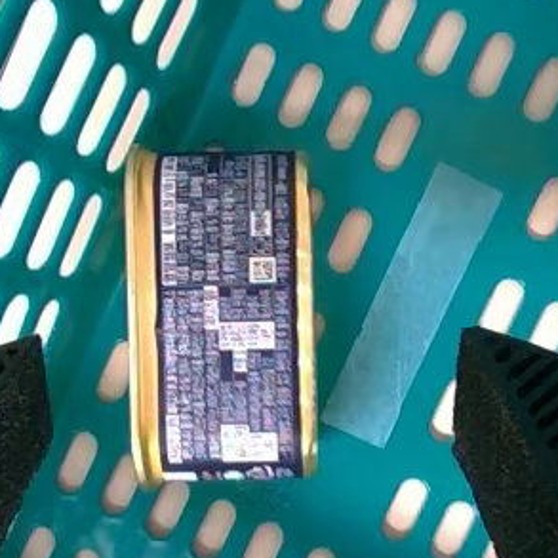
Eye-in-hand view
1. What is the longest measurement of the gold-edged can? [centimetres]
9.2
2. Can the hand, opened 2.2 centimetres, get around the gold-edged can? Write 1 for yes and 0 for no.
0
